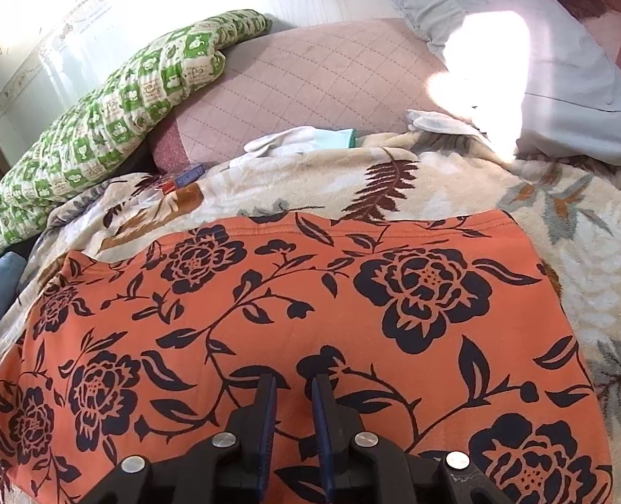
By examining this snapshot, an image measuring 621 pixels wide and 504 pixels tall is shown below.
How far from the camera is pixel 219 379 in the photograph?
0.471 feet

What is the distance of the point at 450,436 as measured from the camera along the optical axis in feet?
0.342

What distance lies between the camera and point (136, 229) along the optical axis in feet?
1.195

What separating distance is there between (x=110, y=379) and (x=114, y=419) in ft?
0.095

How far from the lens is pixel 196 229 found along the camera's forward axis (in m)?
0.262

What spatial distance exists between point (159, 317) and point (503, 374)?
8.32 inches

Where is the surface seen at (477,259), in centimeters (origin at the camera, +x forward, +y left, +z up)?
(16.7, -10.4, -0.1)

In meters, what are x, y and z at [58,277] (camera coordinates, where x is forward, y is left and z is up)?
(0.262, 0.298, -0.016)

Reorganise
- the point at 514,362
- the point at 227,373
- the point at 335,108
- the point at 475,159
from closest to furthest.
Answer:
the point at 514,362 → the point at 227,373 → the point at 475,159 → the point at 335,108

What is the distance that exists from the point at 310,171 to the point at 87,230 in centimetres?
36.3

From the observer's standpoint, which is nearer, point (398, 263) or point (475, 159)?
point (398, 263)

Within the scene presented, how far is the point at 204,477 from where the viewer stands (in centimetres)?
5.2

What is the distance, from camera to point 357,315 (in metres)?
0.156

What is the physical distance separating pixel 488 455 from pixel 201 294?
0.195 m

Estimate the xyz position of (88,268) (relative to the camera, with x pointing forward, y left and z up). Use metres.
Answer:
(0.287, 0.264, -0.008)

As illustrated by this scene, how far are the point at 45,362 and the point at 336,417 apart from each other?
258 millimetres

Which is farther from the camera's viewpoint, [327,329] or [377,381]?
[327,329]

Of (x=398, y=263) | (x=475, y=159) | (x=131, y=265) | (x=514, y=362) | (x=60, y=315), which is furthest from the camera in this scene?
(x=475, y=159)

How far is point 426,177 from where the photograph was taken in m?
0.307

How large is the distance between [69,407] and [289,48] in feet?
1.703

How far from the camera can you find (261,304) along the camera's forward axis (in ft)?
0.563

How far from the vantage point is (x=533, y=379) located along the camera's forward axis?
4.13 inches

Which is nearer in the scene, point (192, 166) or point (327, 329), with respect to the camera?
point (327, 329)
